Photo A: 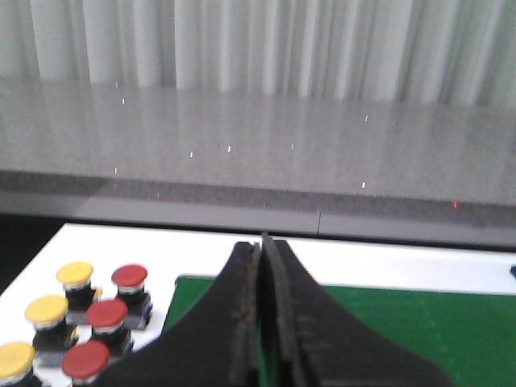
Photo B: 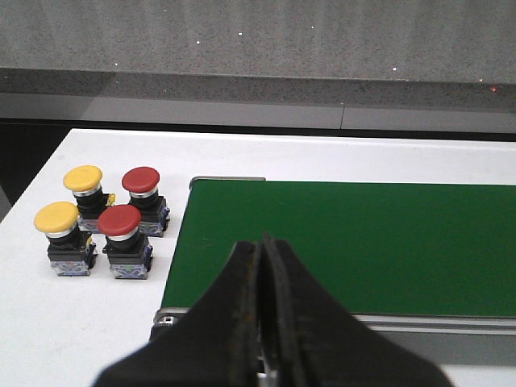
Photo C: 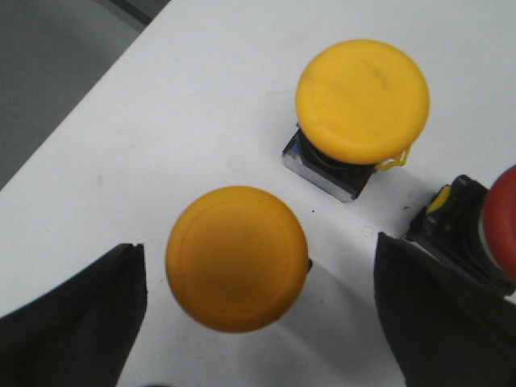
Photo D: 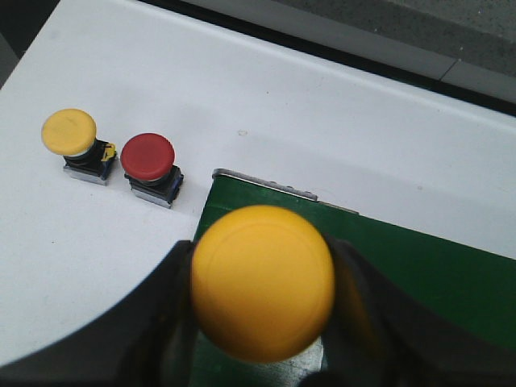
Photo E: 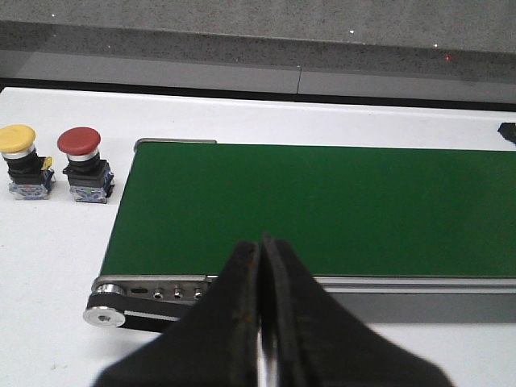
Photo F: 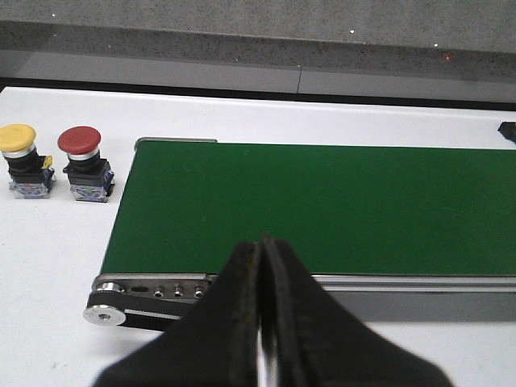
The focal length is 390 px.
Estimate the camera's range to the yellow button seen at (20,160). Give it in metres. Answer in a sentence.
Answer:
The camera is 0.382 metres from the yellow button seen at (20,160).
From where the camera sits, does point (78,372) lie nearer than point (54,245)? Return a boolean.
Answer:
true
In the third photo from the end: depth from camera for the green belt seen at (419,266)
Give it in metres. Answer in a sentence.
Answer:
I'd say 0.286 metres.
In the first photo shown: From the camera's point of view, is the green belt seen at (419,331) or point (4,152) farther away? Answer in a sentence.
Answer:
Point (4,152) is the farther one.
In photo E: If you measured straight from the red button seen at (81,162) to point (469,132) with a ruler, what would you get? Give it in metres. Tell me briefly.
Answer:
Roughly 0.494 metres in a straight line.
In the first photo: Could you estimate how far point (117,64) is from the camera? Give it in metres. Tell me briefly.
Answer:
Around 1.170 metres.
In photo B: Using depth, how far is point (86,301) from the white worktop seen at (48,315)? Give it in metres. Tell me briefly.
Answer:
Somewhere around 0.033 metres.
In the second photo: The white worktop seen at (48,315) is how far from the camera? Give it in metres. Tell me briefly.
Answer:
Close to 0.370 metres.
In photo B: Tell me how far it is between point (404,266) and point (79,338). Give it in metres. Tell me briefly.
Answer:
Close to 0.288 metres.
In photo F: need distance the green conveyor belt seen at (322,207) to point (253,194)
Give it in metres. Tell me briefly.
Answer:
About 0.062 metres, straight-line.
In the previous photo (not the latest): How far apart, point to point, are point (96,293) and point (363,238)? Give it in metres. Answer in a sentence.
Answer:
That's roughly 0.203 metres.
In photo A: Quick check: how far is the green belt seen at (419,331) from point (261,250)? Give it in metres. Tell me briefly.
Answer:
About 0.339 metres, straight-line.
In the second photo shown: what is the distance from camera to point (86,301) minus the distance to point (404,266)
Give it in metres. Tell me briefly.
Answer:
0.051 metres behind.
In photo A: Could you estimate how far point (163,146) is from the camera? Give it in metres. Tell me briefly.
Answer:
Estimated at 0.738 metres.
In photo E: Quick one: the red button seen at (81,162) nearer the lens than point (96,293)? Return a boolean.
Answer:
false
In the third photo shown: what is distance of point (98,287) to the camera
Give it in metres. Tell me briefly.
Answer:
Around 0.084 metres.
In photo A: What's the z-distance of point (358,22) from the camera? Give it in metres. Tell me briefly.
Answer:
Looks like 1.063 metres.
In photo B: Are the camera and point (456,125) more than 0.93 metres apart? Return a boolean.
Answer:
false
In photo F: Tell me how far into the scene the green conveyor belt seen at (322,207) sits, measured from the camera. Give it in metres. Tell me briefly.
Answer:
Looks like 0.344 metres.
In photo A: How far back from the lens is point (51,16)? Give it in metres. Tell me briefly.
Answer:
Maybe 1.105 metres.
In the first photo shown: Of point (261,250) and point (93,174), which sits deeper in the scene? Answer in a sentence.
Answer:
Point (93,174) is further away.
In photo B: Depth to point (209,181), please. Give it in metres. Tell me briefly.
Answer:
0.413 metres or so.
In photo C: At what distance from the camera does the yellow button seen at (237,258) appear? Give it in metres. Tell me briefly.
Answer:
0.104 metres.
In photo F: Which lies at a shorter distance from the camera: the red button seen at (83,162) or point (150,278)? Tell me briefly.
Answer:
Closer: point (150,278)
